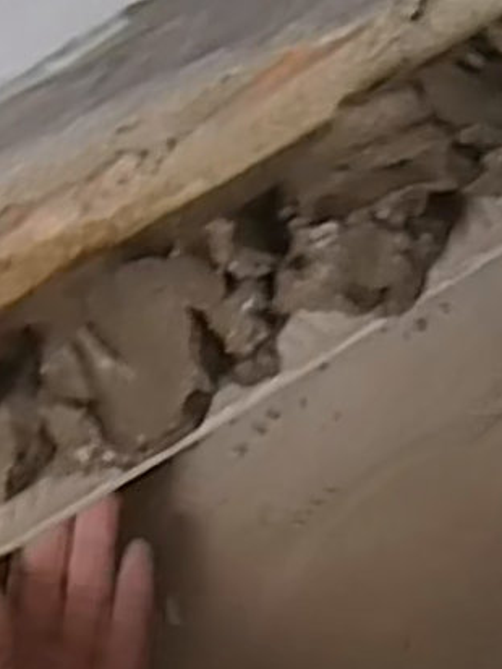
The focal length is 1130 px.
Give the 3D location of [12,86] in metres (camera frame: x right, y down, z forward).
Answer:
(-0.058, -0.061, 0.276)

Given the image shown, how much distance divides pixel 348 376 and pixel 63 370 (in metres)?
0.129

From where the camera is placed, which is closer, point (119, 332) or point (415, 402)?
point (119, 332)

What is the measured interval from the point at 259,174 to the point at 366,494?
150 millimetres

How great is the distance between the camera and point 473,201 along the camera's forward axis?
48.3 cm

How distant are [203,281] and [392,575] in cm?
16.2

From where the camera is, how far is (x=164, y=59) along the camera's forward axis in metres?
0.315

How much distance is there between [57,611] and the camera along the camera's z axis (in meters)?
0.462

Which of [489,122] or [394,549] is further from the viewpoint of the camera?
[394,549]

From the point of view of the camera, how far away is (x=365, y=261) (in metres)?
0.444

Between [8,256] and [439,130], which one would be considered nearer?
[439,130]

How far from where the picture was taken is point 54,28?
0.848ft

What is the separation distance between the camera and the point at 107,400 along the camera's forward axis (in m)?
0.456

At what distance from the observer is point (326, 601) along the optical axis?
1.648 feet

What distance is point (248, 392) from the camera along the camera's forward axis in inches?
18.34

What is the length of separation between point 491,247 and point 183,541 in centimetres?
18.4

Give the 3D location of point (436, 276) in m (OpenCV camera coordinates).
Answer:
(0.079, -0.025, 0.476)

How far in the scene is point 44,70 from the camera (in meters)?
0.275

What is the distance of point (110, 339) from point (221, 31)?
16.8 centimetres

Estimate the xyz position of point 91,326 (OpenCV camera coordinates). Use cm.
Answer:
(-6.4, -0.4, 45.6)

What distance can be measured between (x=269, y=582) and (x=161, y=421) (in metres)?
0.096
